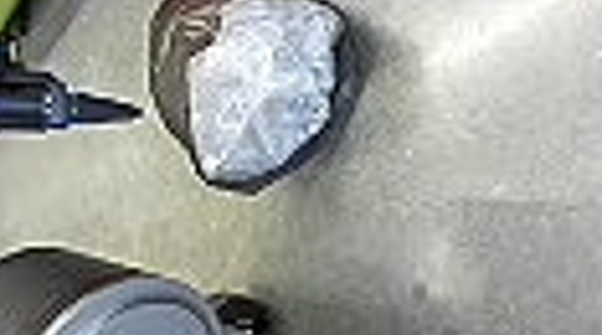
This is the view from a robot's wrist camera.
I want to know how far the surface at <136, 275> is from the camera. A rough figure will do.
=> 30 cm.
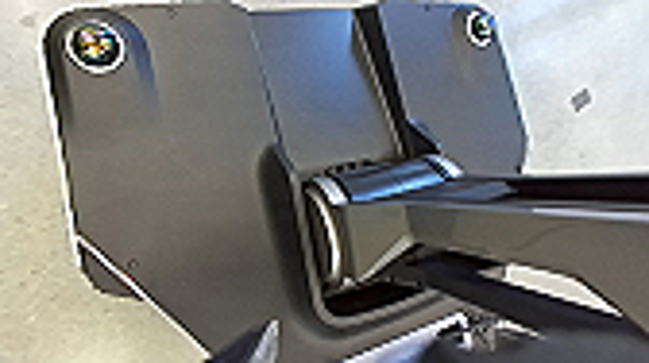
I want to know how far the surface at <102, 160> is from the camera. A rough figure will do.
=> 36 cm.
